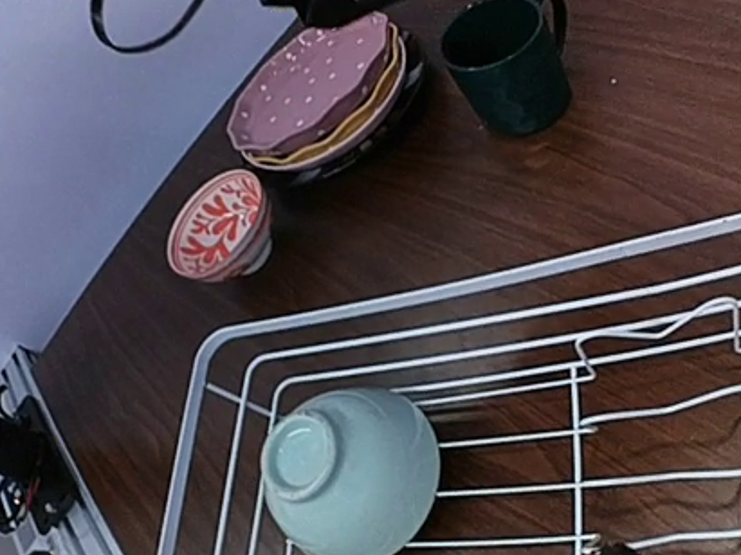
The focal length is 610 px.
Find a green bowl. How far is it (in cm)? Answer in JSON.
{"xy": [352, 474], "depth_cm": 32.0}
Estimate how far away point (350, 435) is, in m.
0.331
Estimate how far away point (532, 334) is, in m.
0.384
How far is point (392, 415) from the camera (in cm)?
34.7
